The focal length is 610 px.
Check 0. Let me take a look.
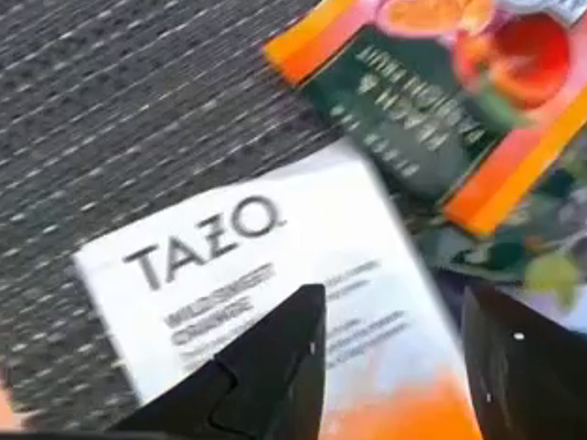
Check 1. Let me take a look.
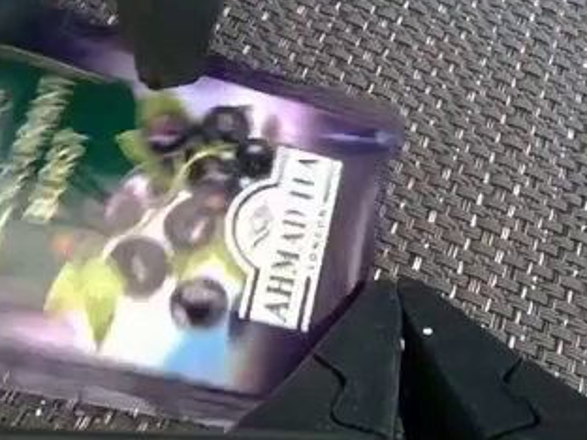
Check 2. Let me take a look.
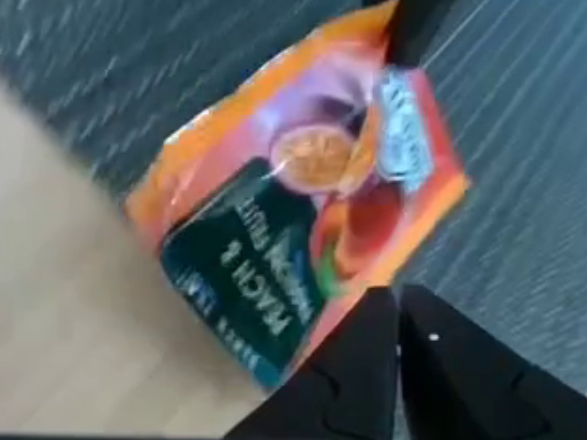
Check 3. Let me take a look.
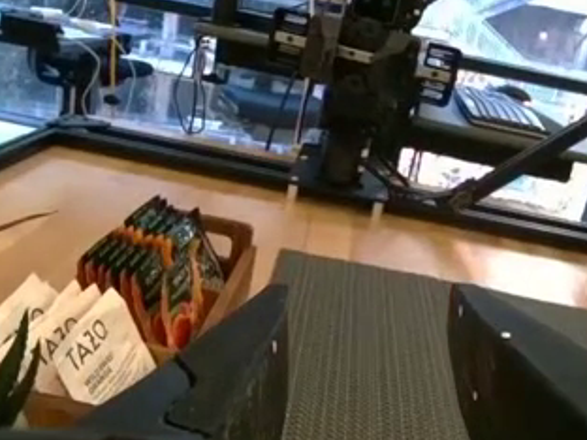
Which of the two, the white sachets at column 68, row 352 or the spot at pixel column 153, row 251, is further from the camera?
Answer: The spot at pixel column 153, row 251
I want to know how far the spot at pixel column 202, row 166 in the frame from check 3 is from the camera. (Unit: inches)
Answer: 30.8 inches
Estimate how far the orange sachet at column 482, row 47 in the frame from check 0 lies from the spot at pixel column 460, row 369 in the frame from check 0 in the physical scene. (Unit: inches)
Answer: 2.9 inches
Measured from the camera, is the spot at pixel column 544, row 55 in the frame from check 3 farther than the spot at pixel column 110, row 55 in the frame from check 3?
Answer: Yes
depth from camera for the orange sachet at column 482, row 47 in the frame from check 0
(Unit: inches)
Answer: 5.5 inches
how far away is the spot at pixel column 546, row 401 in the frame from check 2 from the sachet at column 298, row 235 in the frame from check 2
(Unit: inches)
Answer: 2.3 inches
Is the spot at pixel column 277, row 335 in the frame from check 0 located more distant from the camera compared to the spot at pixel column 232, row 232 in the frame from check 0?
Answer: No
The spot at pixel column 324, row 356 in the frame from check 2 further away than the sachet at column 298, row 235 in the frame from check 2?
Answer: No
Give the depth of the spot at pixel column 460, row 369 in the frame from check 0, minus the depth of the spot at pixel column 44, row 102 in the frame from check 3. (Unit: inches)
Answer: -129.3 inches
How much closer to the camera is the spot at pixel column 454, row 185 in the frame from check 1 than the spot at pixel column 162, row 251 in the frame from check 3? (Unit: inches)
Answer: 10.4 inches
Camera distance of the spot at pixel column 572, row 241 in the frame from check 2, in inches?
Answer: 7.8 inches
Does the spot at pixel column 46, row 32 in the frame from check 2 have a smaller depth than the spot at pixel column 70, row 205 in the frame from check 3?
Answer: Yes
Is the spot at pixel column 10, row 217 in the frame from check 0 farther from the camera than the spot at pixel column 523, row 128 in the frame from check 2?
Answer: No
